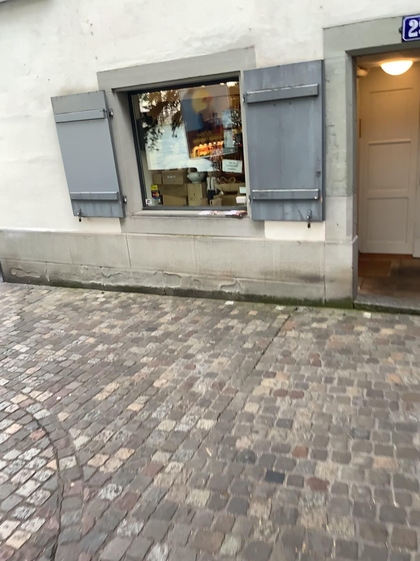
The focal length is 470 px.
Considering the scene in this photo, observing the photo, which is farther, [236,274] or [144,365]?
[236,274]

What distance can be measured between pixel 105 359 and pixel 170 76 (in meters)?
2.49

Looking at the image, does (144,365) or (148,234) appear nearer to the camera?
(144,365)

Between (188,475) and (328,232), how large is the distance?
2.44 metres

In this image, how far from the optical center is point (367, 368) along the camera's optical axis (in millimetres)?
2977

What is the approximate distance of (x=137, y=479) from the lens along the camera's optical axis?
7.25ft

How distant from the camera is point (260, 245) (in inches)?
167

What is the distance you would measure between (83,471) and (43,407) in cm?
79

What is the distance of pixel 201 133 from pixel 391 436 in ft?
10.8

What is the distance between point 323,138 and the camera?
12.1 feet

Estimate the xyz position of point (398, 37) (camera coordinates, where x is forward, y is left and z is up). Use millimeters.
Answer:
(3199, -1300, 1627)

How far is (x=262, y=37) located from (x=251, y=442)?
2988 millimetres

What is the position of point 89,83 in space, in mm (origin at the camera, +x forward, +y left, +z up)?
(4492, 1152, 1841)

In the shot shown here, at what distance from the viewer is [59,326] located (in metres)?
4.30

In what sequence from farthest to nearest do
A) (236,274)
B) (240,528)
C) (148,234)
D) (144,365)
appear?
(148,234) → (236,274) → (144,365) → (240,528)

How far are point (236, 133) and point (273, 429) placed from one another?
2.79 metres

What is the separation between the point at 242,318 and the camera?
13.3 ft

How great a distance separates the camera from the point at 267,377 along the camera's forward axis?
301 centimetres

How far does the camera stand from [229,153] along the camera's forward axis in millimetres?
4453

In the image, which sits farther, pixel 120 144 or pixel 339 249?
pixel 120 144

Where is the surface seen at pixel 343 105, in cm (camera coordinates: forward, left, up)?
(357, -103, 130)

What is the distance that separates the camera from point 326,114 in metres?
3.61

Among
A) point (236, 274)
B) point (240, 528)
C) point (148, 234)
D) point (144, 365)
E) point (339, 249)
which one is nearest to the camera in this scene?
point (240, 528)
